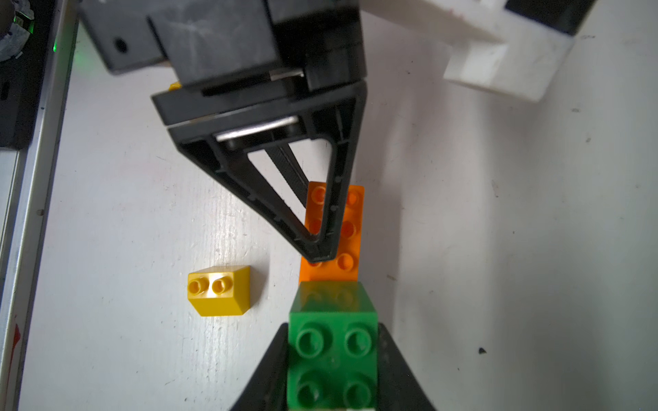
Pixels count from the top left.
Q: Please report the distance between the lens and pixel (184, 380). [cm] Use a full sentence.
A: The estimated depth of pixel (184, 380) from the camera is 17.5 cm.
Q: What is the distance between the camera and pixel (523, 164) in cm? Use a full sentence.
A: The z-distance from the camera to pixel (523, 164) is 18.4 cm.
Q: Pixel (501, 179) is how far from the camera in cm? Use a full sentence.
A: Along the camera's viewing axis, pixel (501, 179) is 18.3 cm out.
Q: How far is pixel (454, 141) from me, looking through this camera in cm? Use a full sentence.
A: The z-distance from the camera to pixel (454, 141) is 18.7 cm.
